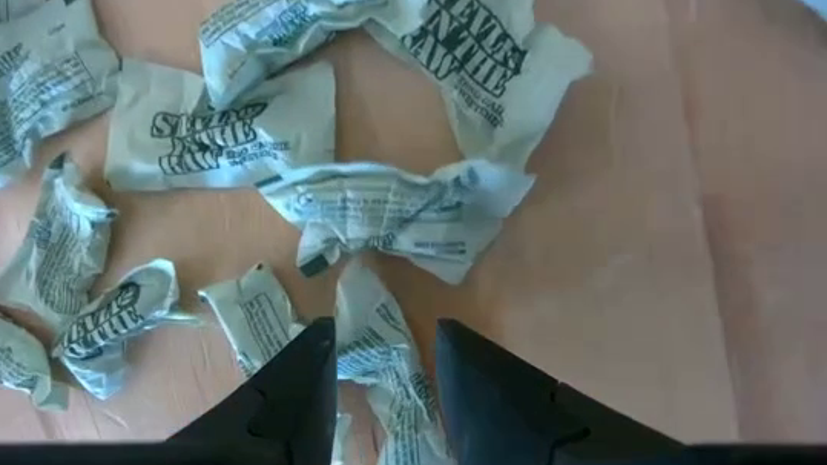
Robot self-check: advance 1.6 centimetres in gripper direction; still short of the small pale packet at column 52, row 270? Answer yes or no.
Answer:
Yes.
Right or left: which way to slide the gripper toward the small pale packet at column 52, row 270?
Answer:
Left.
